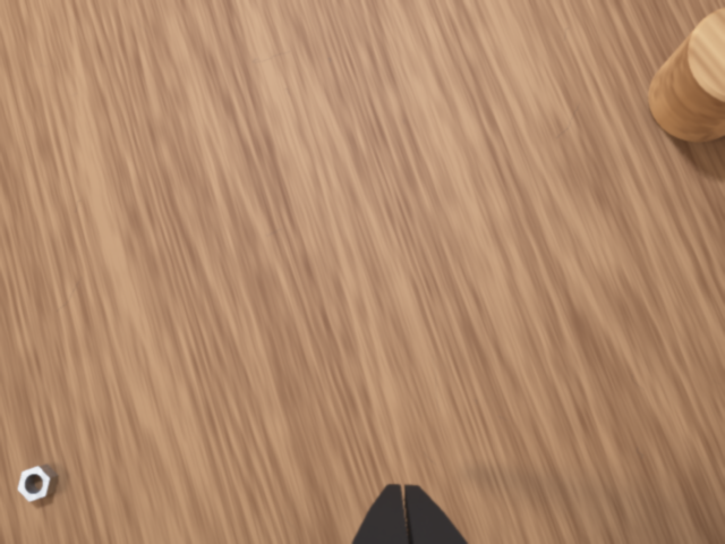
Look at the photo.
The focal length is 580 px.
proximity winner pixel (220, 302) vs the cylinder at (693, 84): cylinder at (693, 84)
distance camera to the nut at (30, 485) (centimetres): 19.1
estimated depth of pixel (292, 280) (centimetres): 19.6
